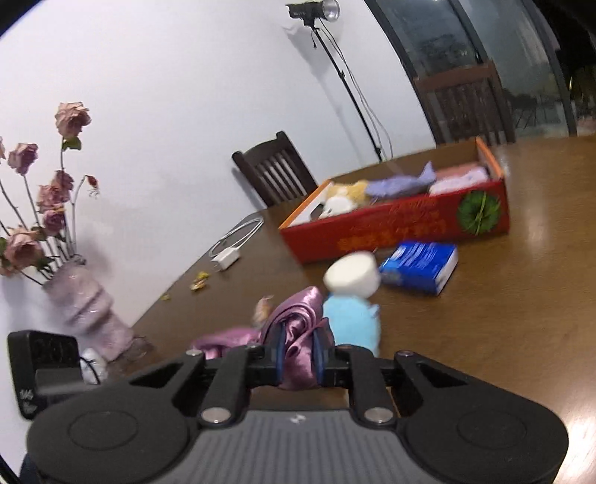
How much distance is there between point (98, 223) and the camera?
58.9 centimetres

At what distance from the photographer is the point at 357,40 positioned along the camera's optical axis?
4.483ft

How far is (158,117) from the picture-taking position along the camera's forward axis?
2.425 ft

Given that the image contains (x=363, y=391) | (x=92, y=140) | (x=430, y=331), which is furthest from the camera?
(x=92, y=140)

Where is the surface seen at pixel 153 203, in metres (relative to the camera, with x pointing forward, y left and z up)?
(0.730, 0.434, 0.199)

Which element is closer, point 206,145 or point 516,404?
point 516,404

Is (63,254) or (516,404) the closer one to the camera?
(516,404)

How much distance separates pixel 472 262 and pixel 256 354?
26.7 centimetres

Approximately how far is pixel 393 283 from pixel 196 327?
330 mm

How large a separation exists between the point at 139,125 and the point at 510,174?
0.981 meters

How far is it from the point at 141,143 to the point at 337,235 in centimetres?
71.2

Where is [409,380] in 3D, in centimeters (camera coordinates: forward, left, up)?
(7.4, -3.3, -3.3)

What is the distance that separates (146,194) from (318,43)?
1.628m

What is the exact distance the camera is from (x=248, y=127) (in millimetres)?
1081

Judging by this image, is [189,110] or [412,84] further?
[412,84]

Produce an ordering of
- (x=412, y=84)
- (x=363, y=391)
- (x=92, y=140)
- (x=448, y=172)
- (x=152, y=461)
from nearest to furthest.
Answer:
(x=152, y=461) < (x=363, y=391) < (x=448, y=172) < (x=92, y=140) < (x=412, y=84)

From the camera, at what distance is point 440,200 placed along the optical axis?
282mm

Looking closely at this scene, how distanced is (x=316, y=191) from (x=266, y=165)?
62.7 centimetres

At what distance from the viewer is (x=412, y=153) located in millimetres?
463

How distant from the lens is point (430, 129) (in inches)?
63.08

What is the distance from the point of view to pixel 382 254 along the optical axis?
357 millimetres

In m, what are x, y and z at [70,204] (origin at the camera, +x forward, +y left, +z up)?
(0.510, 0.579, 0.165)

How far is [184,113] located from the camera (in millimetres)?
823
